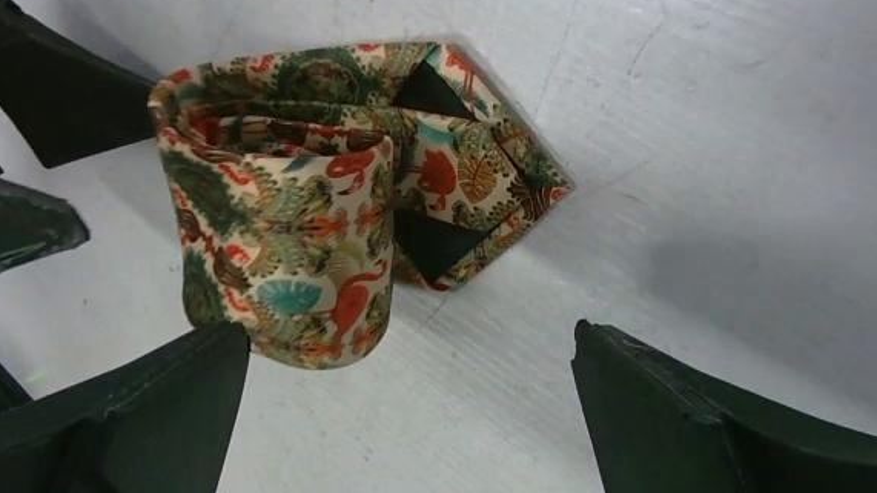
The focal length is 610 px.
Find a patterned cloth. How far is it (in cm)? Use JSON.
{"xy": [294, 231], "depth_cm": 15.6}
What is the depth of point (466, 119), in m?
0.173
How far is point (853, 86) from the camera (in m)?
0.130
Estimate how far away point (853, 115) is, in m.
0.131
